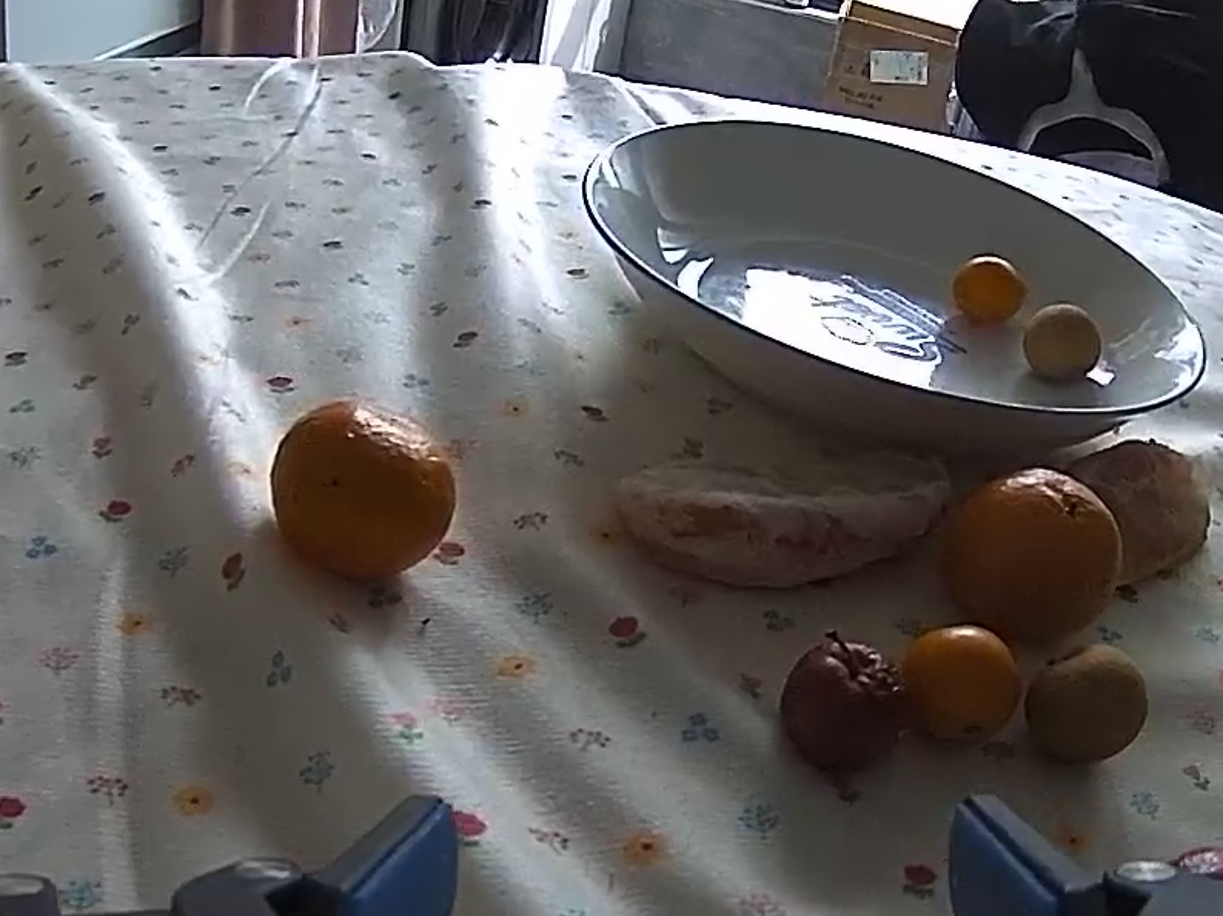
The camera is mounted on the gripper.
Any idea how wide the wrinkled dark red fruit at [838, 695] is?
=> ~25 mm.
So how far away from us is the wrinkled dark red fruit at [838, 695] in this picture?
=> ~220 mm.
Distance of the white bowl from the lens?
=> ~408 mm.
